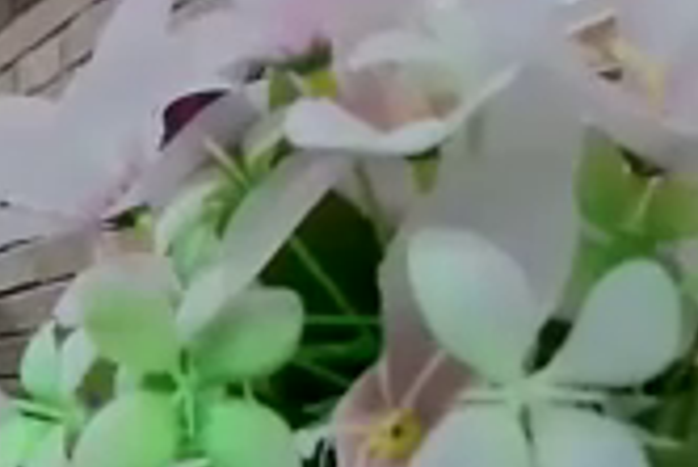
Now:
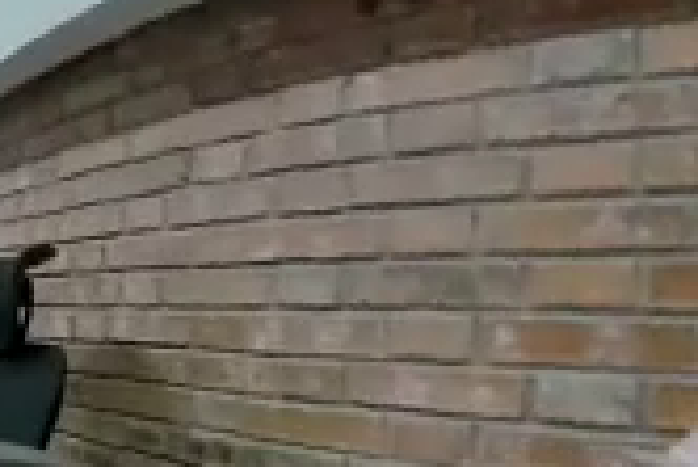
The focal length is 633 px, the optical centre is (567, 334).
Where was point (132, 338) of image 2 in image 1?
out of view
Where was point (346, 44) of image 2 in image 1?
out of view
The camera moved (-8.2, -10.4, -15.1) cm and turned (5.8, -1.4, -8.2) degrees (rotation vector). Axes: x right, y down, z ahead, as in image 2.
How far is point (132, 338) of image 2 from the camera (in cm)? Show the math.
In image 1: out of view, so can't triangulate
Estimated depth ≈ 86.8 cm
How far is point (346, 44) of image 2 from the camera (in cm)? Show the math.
In image 1: out of view, so can't triangulate
Estimated depth ≈ 69.9 cm
